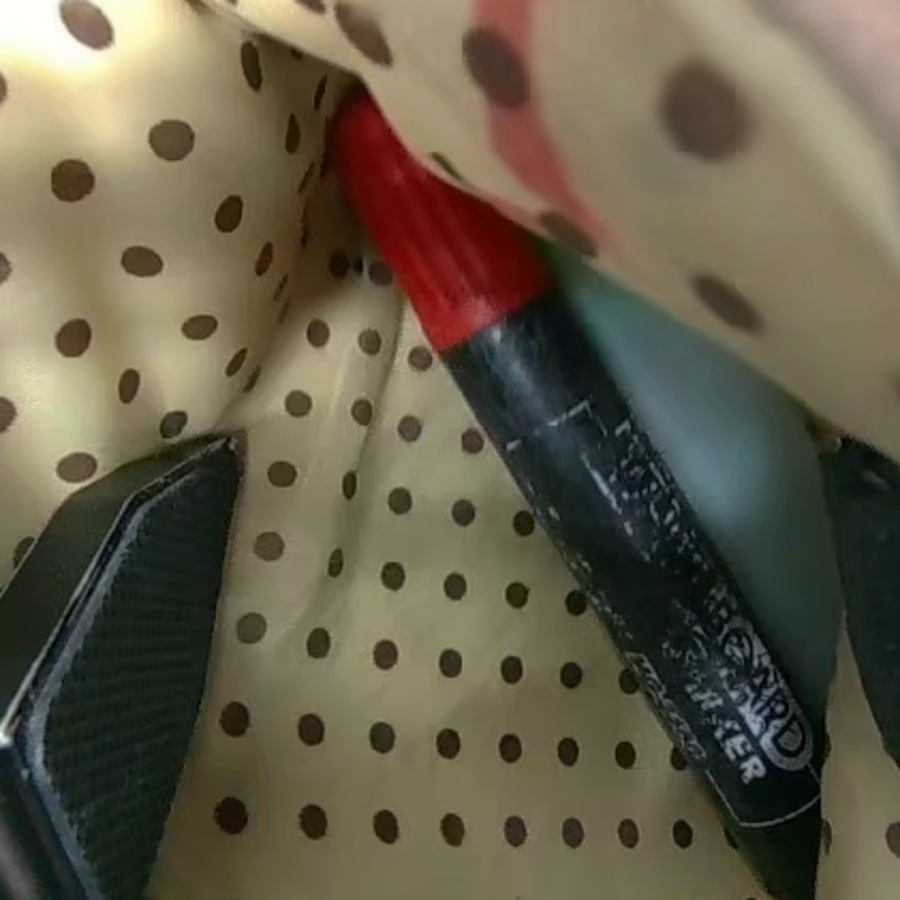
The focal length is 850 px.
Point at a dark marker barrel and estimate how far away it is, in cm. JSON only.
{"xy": [606, 499], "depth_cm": 10.1}
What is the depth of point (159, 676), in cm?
7.3
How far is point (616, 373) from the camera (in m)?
0.111
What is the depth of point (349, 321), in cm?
11.3
